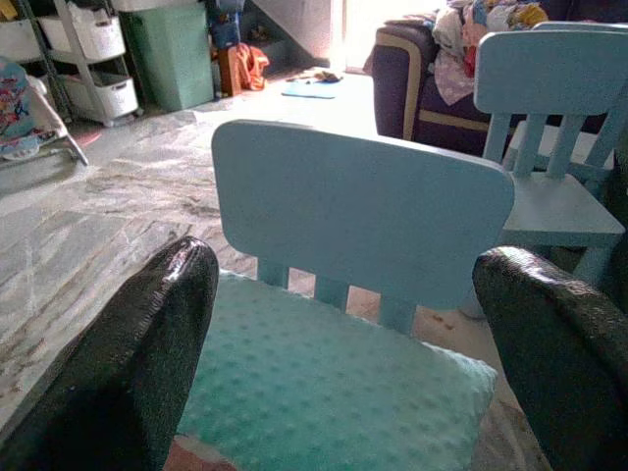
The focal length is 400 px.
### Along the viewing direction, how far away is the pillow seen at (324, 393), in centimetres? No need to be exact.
40 centimetres

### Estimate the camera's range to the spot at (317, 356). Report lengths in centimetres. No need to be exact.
43 centimetres

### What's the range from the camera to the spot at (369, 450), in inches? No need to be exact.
14 inches

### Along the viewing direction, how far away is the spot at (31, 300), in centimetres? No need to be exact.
119 centimetres

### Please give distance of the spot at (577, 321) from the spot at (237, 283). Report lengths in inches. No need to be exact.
20 inches

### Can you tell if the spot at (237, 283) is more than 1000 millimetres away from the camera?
nope

